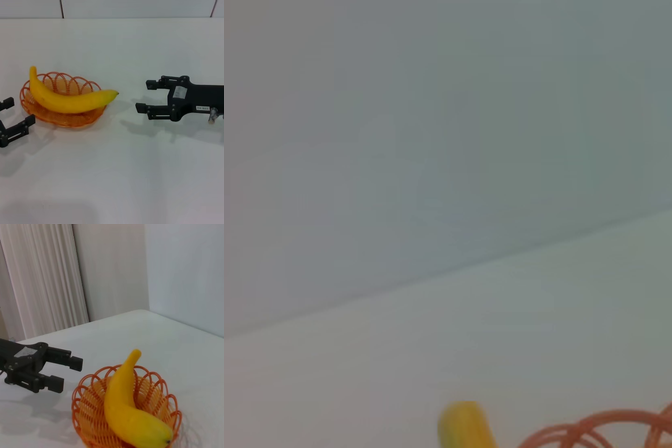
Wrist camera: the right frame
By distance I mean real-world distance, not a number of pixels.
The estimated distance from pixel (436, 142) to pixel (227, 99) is 12.5 centimeters.
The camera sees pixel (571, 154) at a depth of 61.6 centimeters.
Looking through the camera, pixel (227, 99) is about 46.9 centimeters away.
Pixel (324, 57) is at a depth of 49.4 centimeters.
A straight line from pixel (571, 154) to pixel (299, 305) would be 19.9 centimeters long.
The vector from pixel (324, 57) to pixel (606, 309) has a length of 19.5 centimeters.
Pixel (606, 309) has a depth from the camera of 51.9 centimeters.
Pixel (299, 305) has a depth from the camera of 52.3 centimeters.
